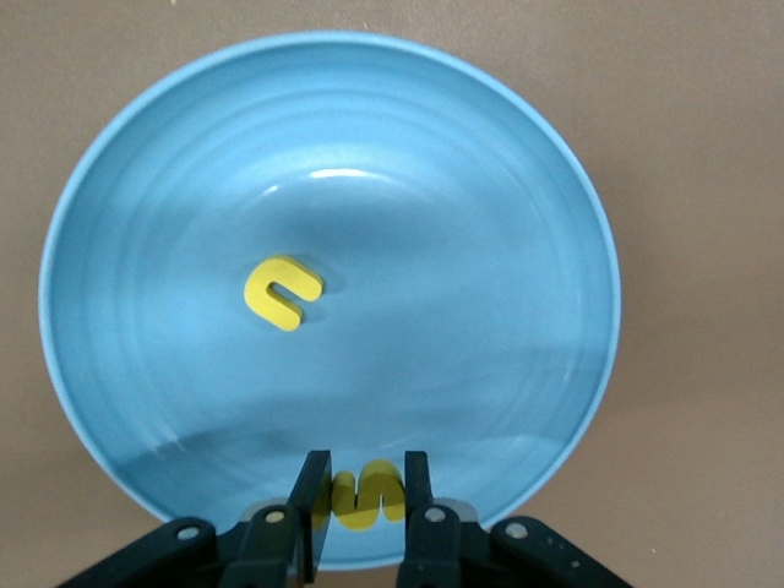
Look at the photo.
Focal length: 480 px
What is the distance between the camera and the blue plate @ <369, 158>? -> Approximately 16.3 centimeters
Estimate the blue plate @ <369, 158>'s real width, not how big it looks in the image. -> Approximately 18.8 centimeters
